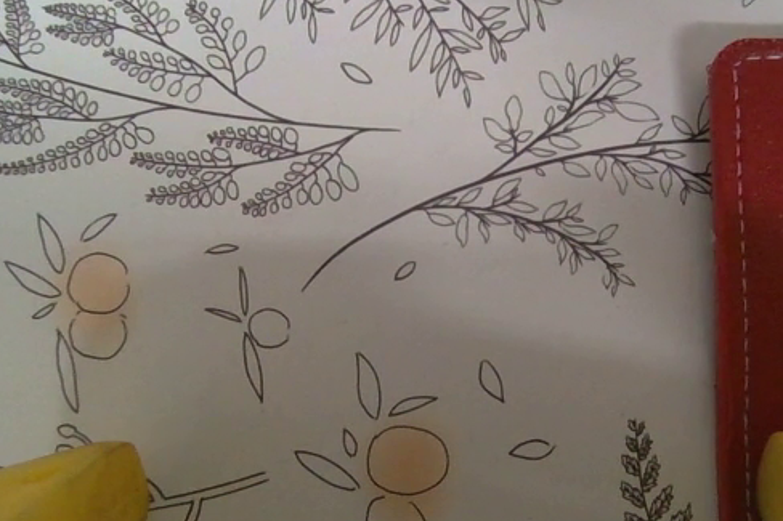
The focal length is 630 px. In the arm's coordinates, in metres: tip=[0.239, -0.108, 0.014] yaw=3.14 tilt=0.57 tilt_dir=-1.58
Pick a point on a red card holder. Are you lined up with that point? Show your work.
Red card holder: at (759, 76)
Spot straight below the gripper: (453, 460)
Error right in the image ≈ 0.048 m
Error up in the image ≈ 0.058 m
Image right, in the arm's axes = (cos(yaw), sin(yaw)) = (cos(3.14), sin(3.14)) = (-1.000, 0.002)
Image up, in the arm's axes = (-sin(yaw), cos(yaw)) = (-0.002, -1.000)
Move = error right × image right + error up × image up = 0.048 × (-1.000, 0.002) + 0.058 × (-0.002, -1.000) = (-0.048, -0.058) m
New position = tip + move = (0.239, -0.108) + (-0.048, -0.058) = (0.191, -0.166) m
Distance to move = √((-0.048)² + (-0.058)²) = 0.075 m
Lined up (within 0.02 m)? 0.075 ≥ 0.02, so no
